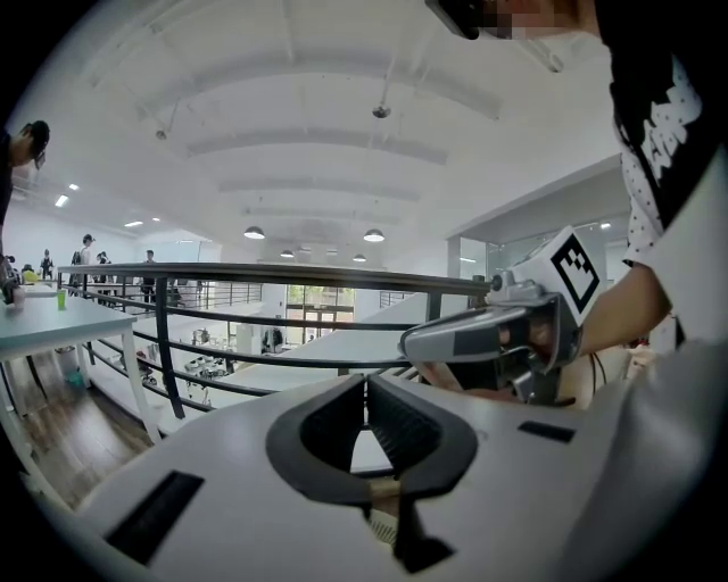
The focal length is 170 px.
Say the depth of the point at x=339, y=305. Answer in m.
8.50
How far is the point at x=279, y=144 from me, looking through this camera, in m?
2.69
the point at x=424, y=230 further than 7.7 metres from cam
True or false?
False
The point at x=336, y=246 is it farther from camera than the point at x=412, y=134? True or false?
True
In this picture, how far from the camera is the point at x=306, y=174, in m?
3.77
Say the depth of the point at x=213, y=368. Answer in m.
4.69
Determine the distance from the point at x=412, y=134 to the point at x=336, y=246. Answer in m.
5.18
